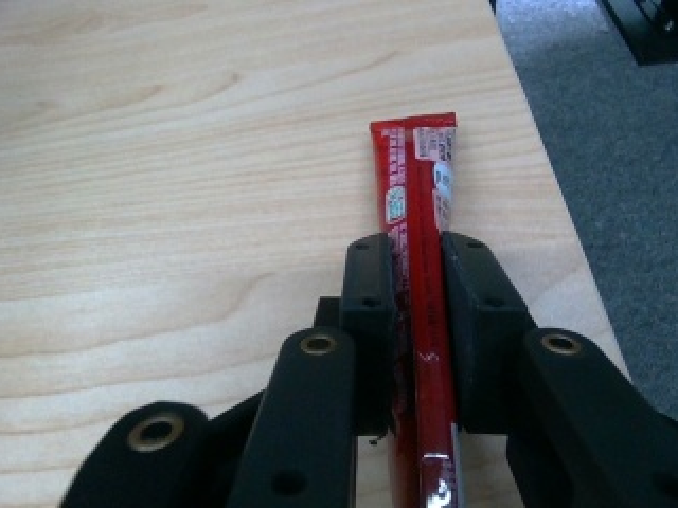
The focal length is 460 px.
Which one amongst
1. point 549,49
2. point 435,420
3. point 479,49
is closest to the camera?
point 435,420

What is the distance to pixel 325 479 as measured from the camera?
4.9cm

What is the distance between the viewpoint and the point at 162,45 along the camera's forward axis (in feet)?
0.701

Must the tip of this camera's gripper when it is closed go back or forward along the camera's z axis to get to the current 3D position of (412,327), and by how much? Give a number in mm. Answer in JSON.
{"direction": "back", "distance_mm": 23}

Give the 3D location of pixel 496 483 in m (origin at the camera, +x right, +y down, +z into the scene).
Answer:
(0.032, 0.046, 0.091)

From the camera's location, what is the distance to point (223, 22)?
0.709 feet

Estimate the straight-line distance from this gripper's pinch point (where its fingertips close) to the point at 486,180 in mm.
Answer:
53

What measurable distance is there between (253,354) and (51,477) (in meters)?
0.056

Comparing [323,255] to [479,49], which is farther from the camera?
[479,49]

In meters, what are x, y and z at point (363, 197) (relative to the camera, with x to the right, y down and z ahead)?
(0.008, -0.018, 0.147)

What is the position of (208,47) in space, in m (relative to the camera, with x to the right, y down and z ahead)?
(-0.057, -0.091, 0.207)

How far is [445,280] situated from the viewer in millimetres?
93

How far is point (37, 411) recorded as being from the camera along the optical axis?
12.7cm

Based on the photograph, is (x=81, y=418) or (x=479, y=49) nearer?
(x=81, y=418)

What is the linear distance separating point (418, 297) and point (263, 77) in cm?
13.4

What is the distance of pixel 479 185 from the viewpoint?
143 millimetres

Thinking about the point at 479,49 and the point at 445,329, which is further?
the point at 479,49

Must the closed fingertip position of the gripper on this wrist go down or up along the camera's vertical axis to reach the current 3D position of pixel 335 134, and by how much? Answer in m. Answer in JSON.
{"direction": "up", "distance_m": 0.049}

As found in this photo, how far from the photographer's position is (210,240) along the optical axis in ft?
0.487

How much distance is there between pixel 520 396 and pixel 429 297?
0.088 feet

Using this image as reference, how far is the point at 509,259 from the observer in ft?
0.419

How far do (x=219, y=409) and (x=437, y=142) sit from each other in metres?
0.093

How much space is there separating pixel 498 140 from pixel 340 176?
0.055m

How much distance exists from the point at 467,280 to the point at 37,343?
126mm

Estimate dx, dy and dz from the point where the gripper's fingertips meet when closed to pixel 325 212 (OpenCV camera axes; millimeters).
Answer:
(-20, -20, 35)

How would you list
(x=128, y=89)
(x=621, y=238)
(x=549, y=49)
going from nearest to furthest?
(x=128, y=89), (x=621, y=238), (x=549, y=49)

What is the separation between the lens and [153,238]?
0.153 metres
